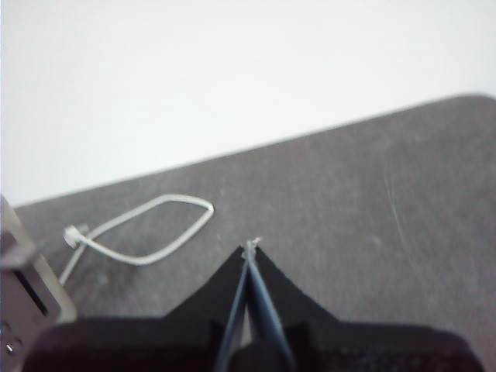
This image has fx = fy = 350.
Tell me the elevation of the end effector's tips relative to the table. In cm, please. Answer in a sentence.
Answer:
The fingertips are 19.0 cm off the table.
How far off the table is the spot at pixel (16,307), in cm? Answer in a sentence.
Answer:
Relative to the table, the height of the spot at pixel (16,307) is 9.0 cm.
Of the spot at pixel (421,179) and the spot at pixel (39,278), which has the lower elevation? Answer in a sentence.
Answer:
Of the spot at pixel (421,179) and the spot at pixel (39,278), the spot at pixel (421,179) is lower.
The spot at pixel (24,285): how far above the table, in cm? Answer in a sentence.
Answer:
Measured up from the table, the spot at pixel (24,285) is at 10.0 cm.
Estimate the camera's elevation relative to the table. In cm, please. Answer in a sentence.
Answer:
The camera is 27.1 cm above the table.
